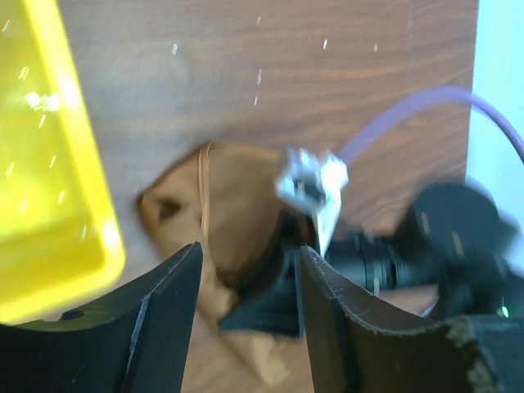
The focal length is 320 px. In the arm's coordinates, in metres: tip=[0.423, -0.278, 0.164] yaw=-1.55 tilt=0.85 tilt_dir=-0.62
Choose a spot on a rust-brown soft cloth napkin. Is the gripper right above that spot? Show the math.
Rust-brown soft cloth napkin: at (215, 200)
Going straight down, the gripper lands at: (156, 199)
Offset right in the picture ≈ 0.055 m
Offset up in the picture ≈ -0.007 m
Picture right, in the arm's axes = (cos(yaw), sin(yaw)) = (cos(-1.55), sin(-1.55)) = (0.021, -1.000)
Picture up, in the arm's axes = (-sin(yaw), cos(yaw)) = (1.000, 0.021)
Move = offset right × picture right + offset up × picture up = 0.055 × (0.021, -1.000) + (-0.007) × (1.000, 0.021) = (-0.006, -0.055) m
Goal = tip + move = (0.423, -0.278) + (-0.006, -0.055) = (0.417, -0.333) m
Distance to move = √((-0.006)² + (-0.055)²) = 0.055 m
Lined up (within 0.02 m)? 0.055 ≥ 0.02, so no
